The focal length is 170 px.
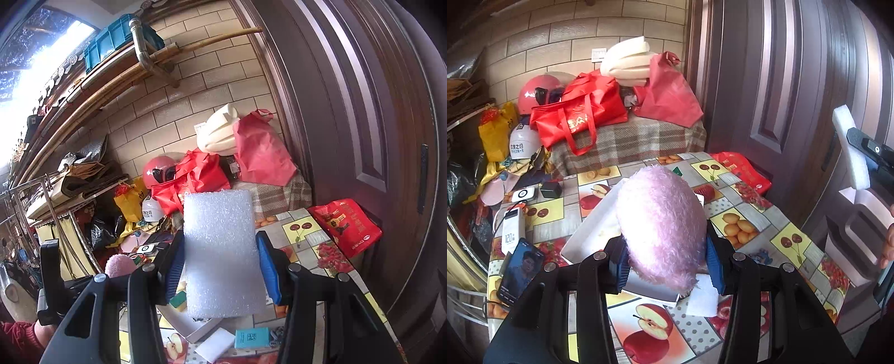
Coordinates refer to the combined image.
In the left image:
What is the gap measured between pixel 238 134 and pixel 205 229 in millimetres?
654

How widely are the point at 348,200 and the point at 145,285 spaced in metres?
0.875

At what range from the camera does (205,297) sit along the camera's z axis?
0.100 metres

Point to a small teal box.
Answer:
(251, 337)

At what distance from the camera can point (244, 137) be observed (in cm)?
71.9

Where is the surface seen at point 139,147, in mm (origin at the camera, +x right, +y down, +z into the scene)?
(-580, -303, 1107)

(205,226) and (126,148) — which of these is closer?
(205,226)

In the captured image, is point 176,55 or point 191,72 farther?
point 191,72

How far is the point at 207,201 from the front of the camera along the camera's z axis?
134 mm

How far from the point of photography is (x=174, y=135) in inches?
42.14

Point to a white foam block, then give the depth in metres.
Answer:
(223, 257), 0.112 metres

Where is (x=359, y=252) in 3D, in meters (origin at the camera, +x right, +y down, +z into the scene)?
(0.508, 0.229, 0.453)

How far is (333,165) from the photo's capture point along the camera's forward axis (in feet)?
2.251

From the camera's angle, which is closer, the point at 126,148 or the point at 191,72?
the point at 191,72

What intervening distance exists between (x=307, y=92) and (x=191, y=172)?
66.0 cm

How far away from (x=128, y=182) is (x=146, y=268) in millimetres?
1288

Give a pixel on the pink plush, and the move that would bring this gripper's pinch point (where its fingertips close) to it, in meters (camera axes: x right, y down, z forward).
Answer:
(120,265), offset (-0.154, 0.078, 0.081)

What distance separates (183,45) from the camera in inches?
33.92

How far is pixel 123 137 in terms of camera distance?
1.089 meters

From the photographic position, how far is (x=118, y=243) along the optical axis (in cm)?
102.6
